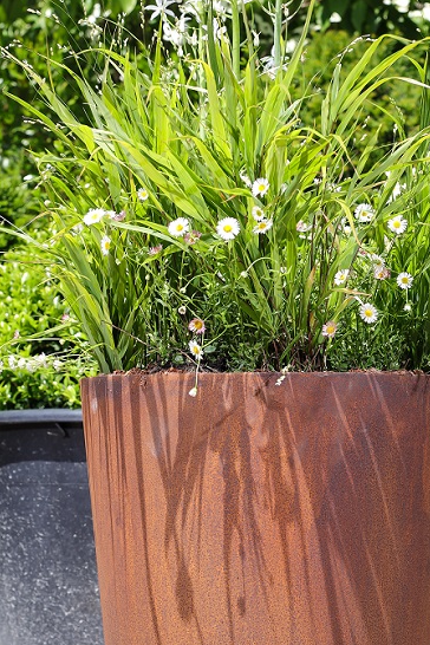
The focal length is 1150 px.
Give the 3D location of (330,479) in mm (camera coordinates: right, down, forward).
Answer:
(174, 237, 1736)

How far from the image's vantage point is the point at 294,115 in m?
1.94

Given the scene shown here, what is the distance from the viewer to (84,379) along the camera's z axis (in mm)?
1963

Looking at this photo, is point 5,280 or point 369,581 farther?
point 5,280

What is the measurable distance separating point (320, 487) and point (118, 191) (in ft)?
1.94

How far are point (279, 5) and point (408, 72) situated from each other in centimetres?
217

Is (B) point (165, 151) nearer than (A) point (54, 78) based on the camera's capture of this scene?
Yes

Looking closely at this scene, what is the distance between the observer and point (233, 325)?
1840 millimetres

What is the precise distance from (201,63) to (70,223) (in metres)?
0.38

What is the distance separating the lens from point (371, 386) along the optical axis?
5.81 feet

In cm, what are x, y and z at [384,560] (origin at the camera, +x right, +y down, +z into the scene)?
(26, 37, 176)

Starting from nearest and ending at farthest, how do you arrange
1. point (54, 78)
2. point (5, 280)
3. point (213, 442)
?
point (213, 442) → point (5, 280) → point (54, 78)

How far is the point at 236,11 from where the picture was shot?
71.5 inches

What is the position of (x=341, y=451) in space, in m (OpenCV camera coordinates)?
(0.19, 0.20, 1.75)

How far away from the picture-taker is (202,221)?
1810 mm

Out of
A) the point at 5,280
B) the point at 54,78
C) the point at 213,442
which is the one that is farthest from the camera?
the point at 54,78

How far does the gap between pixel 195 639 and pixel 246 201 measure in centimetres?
68

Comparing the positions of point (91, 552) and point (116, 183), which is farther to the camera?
point (91, 552)

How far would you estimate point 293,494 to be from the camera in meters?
1.73

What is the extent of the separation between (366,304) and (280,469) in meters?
0.30

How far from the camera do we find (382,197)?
192 cm

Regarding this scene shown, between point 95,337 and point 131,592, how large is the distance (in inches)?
17.5

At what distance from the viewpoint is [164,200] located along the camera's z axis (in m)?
1.90
